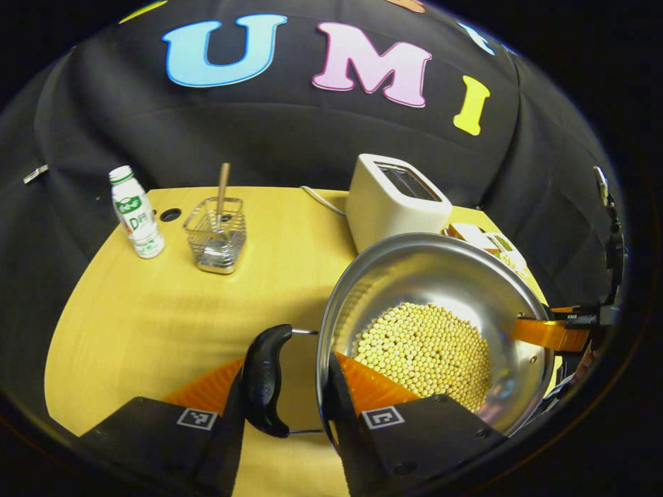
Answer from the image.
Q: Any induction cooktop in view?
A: no
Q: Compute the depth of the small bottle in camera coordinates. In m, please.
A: 0.264 m
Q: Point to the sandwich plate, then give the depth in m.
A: no sandwich plate in view
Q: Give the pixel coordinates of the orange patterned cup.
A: not in frame
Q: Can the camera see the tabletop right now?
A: yes
